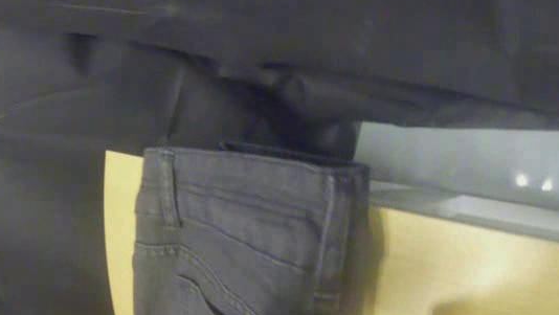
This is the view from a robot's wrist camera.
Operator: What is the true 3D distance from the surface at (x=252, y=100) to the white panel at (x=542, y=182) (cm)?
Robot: 74.7 cm
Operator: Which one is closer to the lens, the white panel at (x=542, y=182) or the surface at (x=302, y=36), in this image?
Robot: the surface at (x=302, y=36)
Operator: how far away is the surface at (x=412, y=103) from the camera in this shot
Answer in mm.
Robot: 764 mm
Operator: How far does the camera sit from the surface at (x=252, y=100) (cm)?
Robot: 79.0 cm
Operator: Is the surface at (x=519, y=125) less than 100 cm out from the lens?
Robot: yes
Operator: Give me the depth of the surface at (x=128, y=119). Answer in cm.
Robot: 56.1 cm
